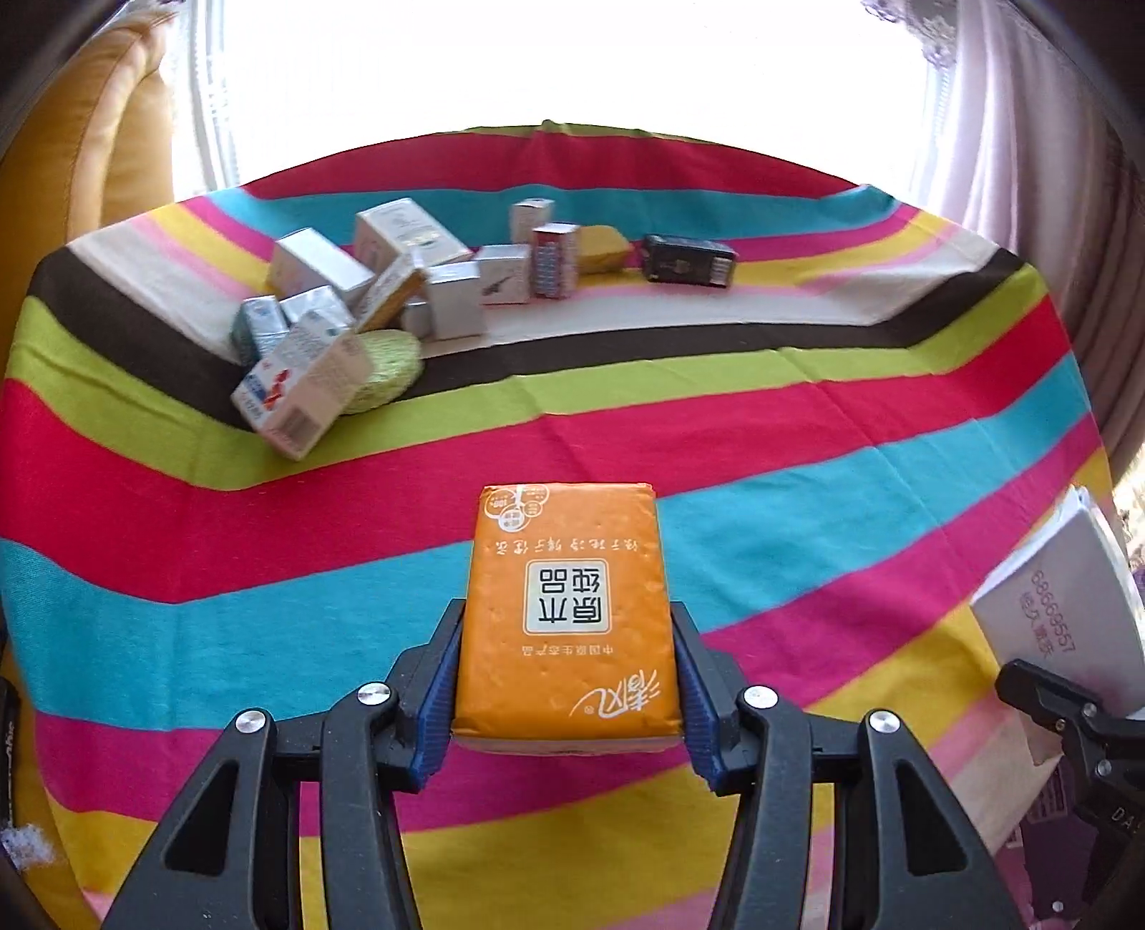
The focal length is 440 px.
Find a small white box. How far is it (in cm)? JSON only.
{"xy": [304, 262], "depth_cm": 24.1}
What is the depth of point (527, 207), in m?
0.303
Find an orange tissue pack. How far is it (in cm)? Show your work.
Pixel: (566, 627)
Endpoints: (463, 619), (670, 619)
Size in the image = 670 - 463 = 207 px
Physical size ≈ 4.9 cm
Distance from the camera = focal length × physical size / size in the image = 440 × 4.9 / 207 = 10.4 cm
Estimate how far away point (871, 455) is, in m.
0.214
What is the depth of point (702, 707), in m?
0.076
